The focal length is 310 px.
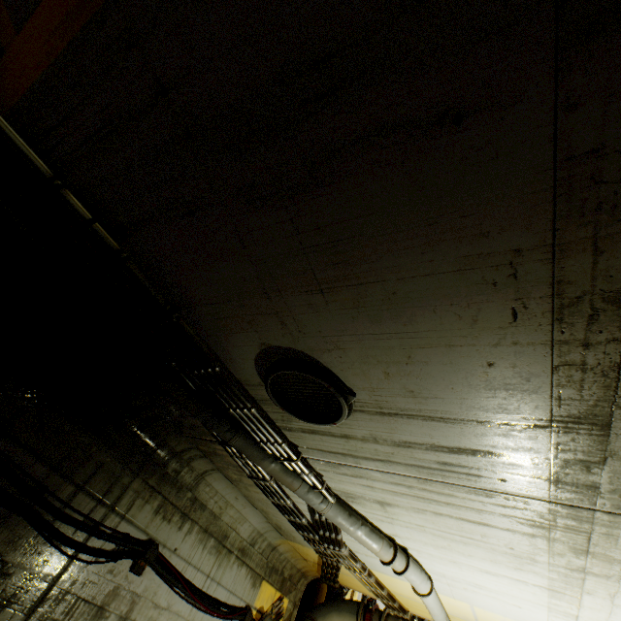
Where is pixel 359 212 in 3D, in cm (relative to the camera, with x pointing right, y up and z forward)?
(25, 51, 159)

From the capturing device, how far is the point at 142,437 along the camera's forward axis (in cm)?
459

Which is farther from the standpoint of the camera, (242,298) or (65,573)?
(65,573)

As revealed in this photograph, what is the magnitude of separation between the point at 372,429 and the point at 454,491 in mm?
1045

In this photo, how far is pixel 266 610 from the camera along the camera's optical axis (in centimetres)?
648

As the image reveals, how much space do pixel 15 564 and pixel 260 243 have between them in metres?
4.47

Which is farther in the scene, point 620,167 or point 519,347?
point 519,347

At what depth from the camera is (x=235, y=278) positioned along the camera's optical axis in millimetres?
2232

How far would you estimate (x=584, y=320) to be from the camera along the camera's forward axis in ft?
4.99

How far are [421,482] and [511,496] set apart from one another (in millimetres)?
756

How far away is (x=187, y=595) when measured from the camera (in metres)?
4.95

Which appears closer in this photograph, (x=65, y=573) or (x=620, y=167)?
(x=620, y=167)

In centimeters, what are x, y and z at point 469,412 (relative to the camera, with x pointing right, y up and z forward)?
(113, -73, 221)

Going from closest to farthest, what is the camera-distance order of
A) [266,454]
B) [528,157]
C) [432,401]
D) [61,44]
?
[528,157] → [61,44] → [432,401] → [266,454]

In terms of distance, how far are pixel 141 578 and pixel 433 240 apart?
5.91 m

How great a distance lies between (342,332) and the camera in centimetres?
218

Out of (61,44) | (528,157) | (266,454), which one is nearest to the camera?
(528,157)

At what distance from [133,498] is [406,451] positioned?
4.01m

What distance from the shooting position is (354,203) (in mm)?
1574

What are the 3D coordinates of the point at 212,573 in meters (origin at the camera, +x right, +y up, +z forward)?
(-1.72, -4.64, 5.46)

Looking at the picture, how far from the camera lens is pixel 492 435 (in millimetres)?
2268

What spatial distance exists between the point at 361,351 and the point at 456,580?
4505 millimetres

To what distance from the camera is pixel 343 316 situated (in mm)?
2082
